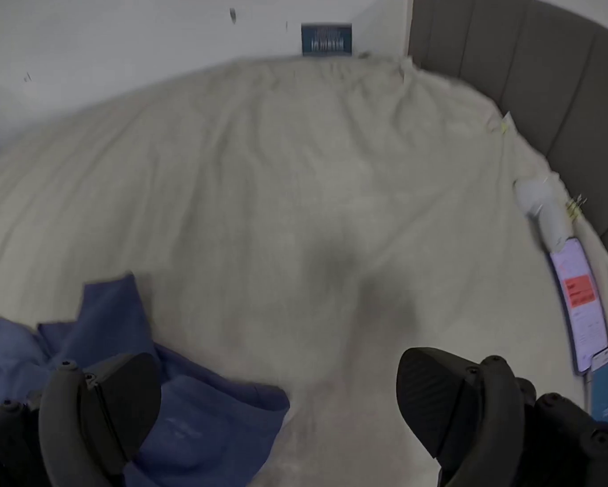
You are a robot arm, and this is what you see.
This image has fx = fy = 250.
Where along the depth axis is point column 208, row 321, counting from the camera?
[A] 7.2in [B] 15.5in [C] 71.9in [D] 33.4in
A
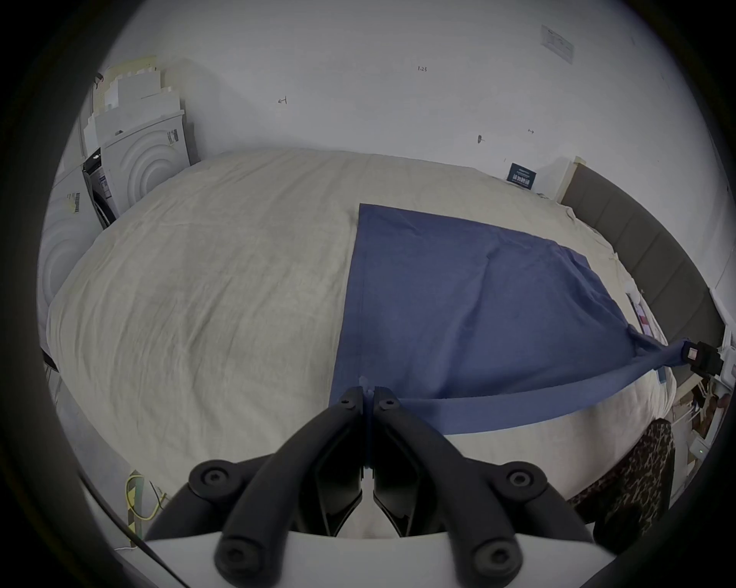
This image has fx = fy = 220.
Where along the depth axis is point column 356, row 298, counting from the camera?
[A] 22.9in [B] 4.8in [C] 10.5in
C
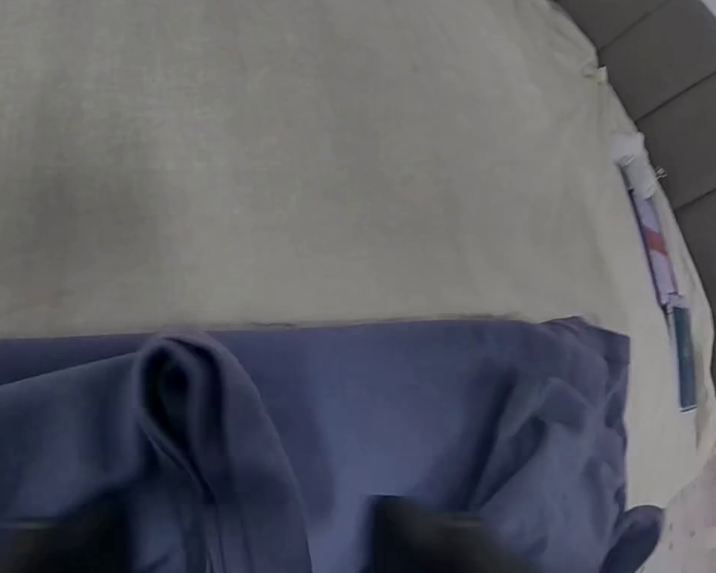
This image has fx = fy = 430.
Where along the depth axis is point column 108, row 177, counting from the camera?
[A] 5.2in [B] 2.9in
A
